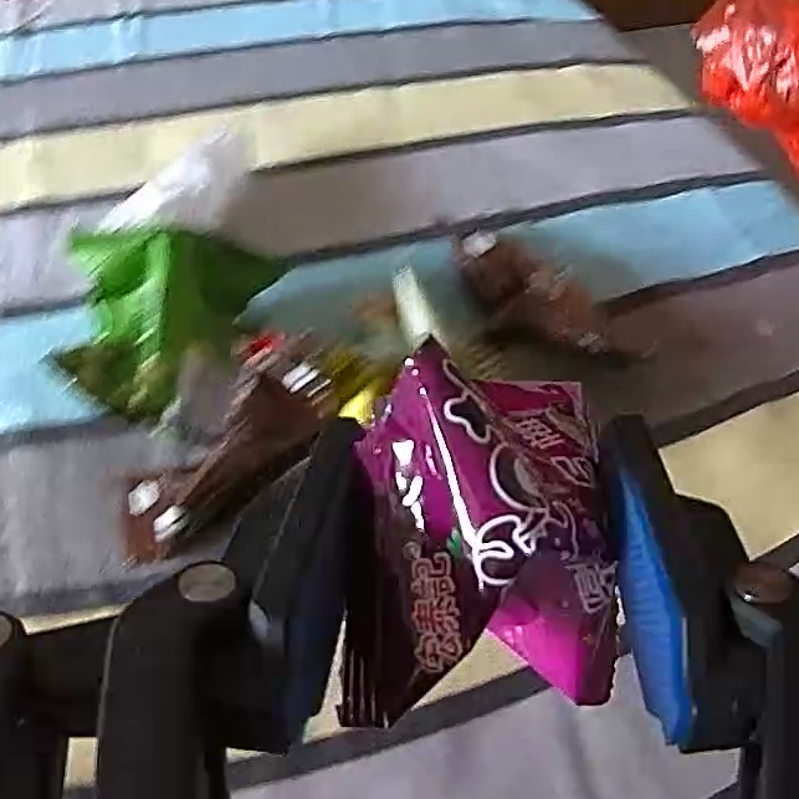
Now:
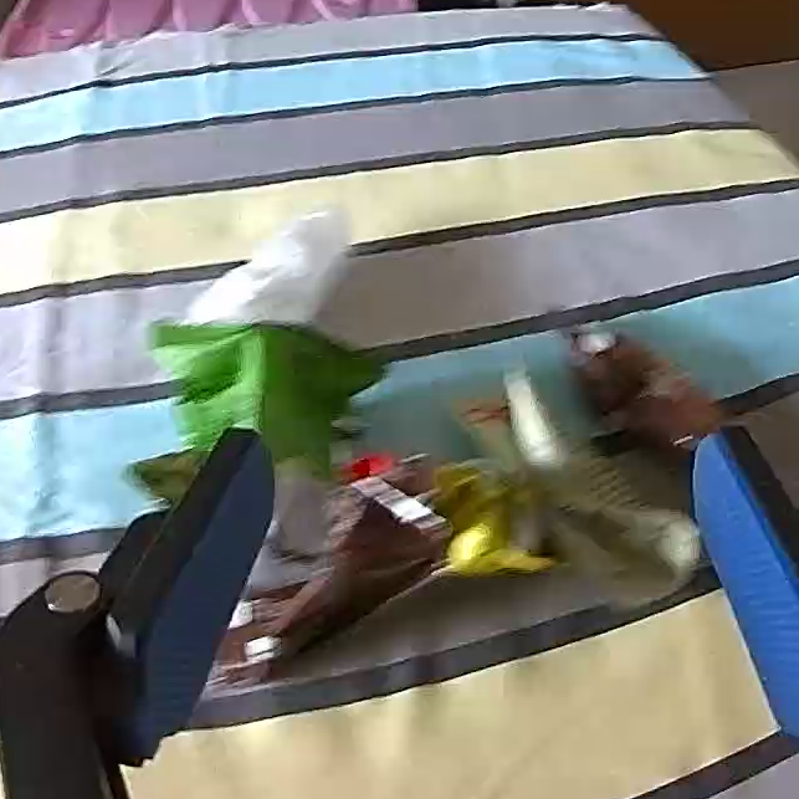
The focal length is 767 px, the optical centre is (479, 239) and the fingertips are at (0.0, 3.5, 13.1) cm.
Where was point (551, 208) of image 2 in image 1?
[443, 133]
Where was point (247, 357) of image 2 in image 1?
[154, 256]
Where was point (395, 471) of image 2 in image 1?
[285, 346]
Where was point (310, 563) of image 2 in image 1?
[213, 443]
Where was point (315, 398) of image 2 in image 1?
[215, 295]
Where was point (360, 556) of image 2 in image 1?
[254, 426]
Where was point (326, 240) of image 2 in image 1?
[229, 160]
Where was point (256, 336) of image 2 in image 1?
[162, 238]
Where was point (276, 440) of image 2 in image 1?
[178, 329]
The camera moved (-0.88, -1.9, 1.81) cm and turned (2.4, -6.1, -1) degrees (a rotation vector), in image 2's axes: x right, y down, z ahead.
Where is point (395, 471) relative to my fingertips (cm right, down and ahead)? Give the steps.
Match in image 1: (285, 346)
Lens distortion: small
Corrected for the turn = (285, 346) rotated by (-2.4, 6.1, 1) degrees = (367, 374)
Shift in y = 374 − 471 = -97 px
Pixels from centre = 374 − 239 = 135 px
Depth = (focal length × move down − pixels from centre × move ahead) ÷ shift = (767 × (-1.9) − 135 × 1.81) ÷ (-97) = (-1457.3 − 244.35) ÷ (-97) = -1701.65 ÷ (-97) = 17.5 cm
Right of the camera ≈ -2.0 cm
Down from the camera ≈ 5.5 cm
From the fingertips = (right, down, depth) − fingertips = (-2.0, 5.5, 17.5) − (0.0, 3.5, 13.1) = (-2.0, 2.0, 4.4) cm
Between the fingers? no
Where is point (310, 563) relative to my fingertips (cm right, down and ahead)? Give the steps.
Match in image 1: (213, 443)
Lens distortion: too large to triangulate
Depth ≈ 17.7 cm
Right of the camera ≈ -4.2 cm
Down from the camera ≈ 8.1 cm
From the fingertips = (right, down, depth) − fingertips = (-4.2, 8.1, 17.7) − (0.0, 3.5, 13.1) = (-4.2, 4.6, 4.6) cm
Between the fingers? no
